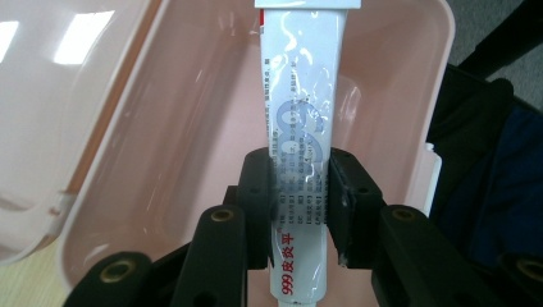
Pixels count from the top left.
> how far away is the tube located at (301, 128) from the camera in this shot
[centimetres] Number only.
9.2
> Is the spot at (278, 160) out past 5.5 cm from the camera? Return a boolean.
True
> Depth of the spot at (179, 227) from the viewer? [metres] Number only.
0.255
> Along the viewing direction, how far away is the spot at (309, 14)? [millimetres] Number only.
84
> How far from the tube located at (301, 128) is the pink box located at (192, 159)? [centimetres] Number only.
19.0
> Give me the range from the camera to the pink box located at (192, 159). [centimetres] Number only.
26.2
